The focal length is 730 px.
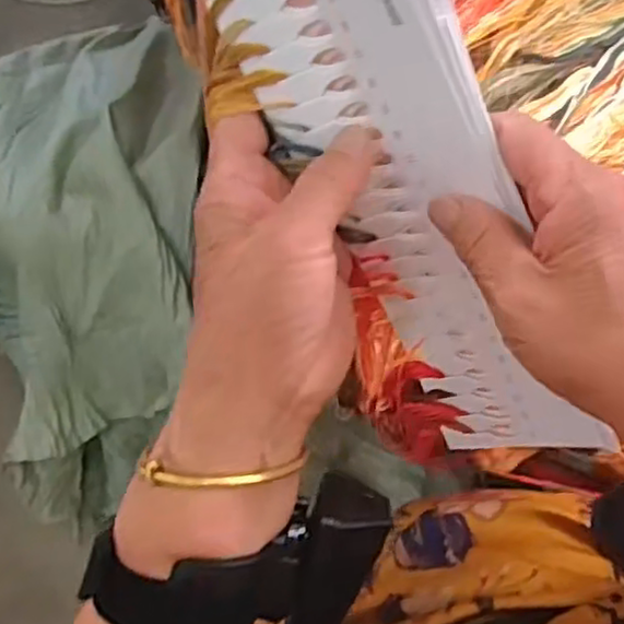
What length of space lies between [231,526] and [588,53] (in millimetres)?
438

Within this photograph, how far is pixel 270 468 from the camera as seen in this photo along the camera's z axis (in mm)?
274

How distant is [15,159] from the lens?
1.174 meters

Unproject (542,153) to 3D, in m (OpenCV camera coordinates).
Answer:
(0.077, -0.053, 0.231)

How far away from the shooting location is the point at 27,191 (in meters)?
1.082

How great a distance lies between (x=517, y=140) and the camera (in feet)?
0.779

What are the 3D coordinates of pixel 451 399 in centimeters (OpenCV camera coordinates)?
(6.7, 4.0, 34.3)

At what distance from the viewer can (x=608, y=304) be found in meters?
0.218

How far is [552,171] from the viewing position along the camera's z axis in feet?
0.743

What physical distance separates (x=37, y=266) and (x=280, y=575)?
2.904 feet

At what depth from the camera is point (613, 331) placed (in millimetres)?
219

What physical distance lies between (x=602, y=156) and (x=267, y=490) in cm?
35.9

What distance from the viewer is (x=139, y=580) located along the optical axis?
0.893ft

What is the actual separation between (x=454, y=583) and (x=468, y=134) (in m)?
0.189

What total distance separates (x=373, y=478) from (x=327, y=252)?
2.697 feet

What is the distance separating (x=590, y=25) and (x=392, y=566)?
41.8cm

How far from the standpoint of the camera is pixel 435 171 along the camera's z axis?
26.8 centimetres

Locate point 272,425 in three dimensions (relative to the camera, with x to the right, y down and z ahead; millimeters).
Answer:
(-11, 38, 265)
